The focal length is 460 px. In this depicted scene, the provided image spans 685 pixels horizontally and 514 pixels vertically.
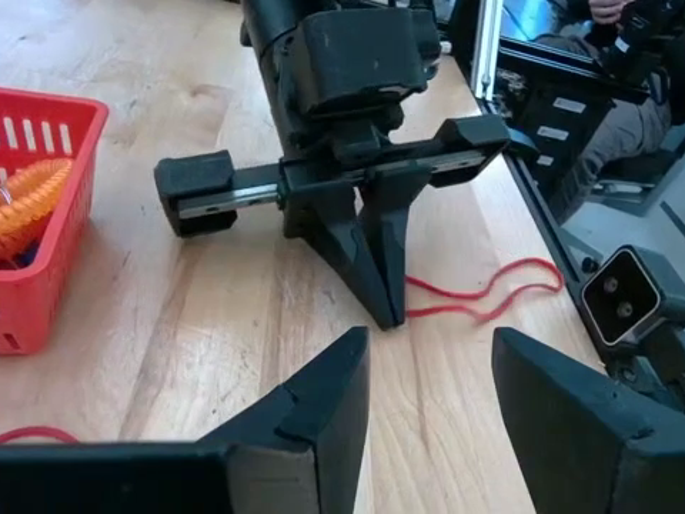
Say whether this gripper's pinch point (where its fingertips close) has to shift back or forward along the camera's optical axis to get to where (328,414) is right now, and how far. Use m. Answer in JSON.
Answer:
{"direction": "back", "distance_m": 0.043}

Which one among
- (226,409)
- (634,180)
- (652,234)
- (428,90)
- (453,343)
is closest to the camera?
(226,409)

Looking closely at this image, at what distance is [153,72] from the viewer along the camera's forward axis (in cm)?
37.6

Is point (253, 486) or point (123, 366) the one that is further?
point (123, 366)

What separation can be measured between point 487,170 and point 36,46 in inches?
14.04

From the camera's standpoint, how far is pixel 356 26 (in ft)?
0.581

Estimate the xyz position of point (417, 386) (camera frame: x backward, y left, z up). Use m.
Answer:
(-0.212, -0.035, -0.060)

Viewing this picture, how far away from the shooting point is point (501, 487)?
0.603 ft

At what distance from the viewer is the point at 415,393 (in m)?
0.210

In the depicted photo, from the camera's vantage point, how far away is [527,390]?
8.2 cm

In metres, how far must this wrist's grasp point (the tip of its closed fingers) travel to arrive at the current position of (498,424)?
0.124

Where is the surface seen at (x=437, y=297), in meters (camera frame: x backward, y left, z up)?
(-0.257, -0.054, -0.023)

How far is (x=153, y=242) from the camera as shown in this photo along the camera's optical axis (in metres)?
0.247

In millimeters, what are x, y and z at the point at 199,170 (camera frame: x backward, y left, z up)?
(-222, 66, 40)

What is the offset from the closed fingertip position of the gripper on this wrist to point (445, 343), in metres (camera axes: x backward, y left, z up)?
(-0.127, -0.032, -0.024)

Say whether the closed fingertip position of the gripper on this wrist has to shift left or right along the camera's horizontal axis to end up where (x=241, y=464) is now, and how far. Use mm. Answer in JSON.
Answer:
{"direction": "left", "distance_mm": 29}

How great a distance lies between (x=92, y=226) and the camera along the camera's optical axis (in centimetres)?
24.7

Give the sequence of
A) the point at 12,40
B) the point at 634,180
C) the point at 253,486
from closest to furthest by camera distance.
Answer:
the point at 253,486 → the point at 12,40 → the point at 634,180

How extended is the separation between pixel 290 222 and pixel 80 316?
0.103 m

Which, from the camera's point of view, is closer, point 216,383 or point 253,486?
point 253,486

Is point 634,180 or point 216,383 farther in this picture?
point 634,180

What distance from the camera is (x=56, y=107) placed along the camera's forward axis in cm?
22.1

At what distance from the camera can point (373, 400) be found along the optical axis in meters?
0.203

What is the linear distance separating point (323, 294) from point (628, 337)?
6.43 inches

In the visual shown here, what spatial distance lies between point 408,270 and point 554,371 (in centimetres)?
19.4

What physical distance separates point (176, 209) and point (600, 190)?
4.490 feet

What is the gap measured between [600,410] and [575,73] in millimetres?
636
